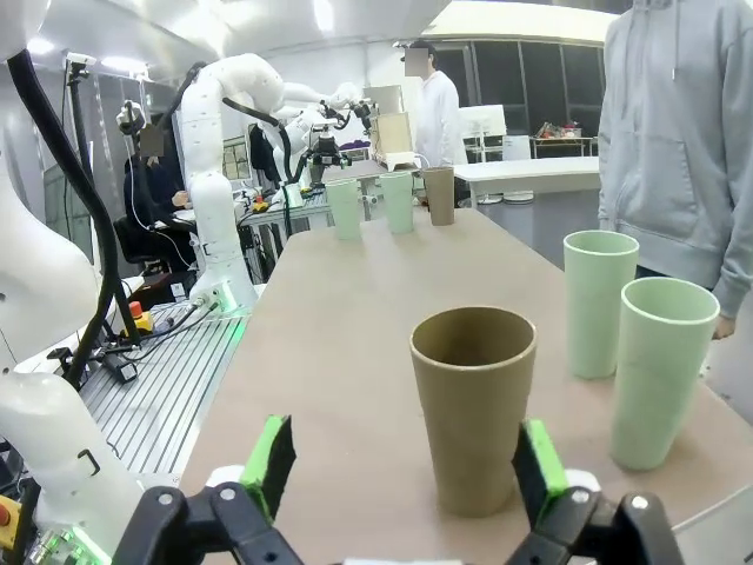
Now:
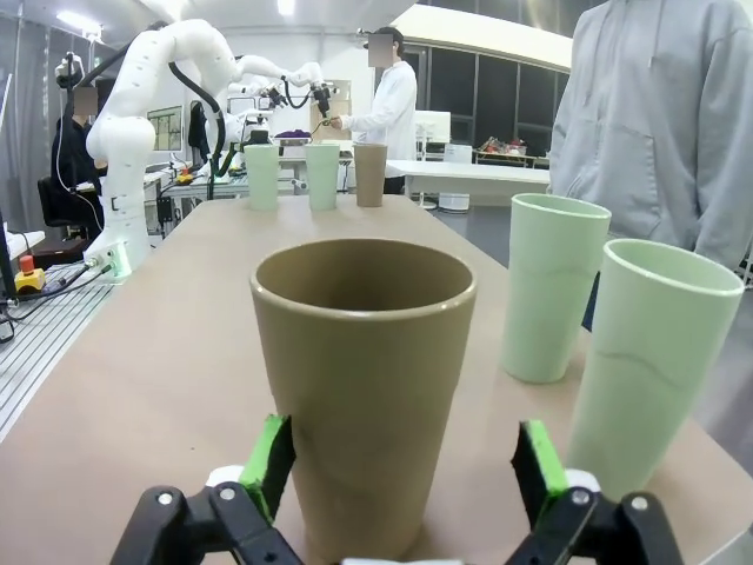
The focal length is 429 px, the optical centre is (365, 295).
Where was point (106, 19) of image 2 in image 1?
[150, 58]
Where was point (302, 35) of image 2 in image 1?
[346, 47]
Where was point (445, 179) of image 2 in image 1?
[507, 180]
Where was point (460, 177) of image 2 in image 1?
[521, 176]
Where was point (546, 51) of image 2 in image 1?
[584, 29]
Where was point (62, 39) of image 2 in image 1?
[111, 83]
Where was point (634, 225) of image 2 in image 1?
[676, 225]
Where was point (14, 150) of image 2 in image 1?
hidden
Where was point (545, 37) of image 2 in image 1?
[581, 14]
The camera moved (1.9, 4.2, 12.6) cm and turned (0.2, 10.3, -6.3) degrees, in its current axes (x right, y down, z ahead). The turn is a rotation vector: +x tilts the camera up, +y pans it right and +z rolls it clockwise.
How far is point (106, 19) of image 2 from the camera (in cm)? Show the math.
In image 1: (150, 58)
Lens distortion: too large to triangulate
Depth ~ 330.4 cm
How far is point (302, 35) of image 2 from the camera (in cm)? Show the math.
In image 1: (346, 47)
Lens distortion: too large to triangulate
Depth ~ 443.7 cm
